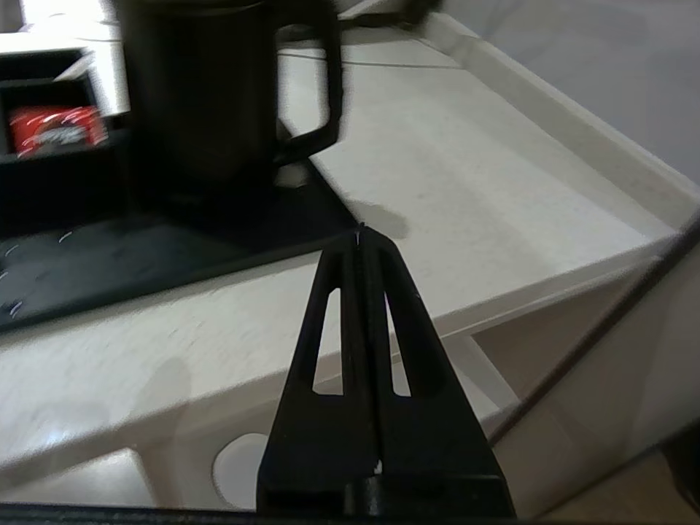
Measured from the camera, the surface at column 553, row 180 sits behind the kettle at column 216, row 88 by 9in.
From the viewpoint of this photo, the surface at column 598, row 363 is 25in away.
Straight-line distance, the kettle at column 216, row 88 to the surface at column 685, row 256: 20in.
Measured in 3D, the distance from the surface at column 553, row 180 to the surface at column 374, row 44 is 14in.
Looking through the camera, the surface at column 679, row 347 is about 22in away.
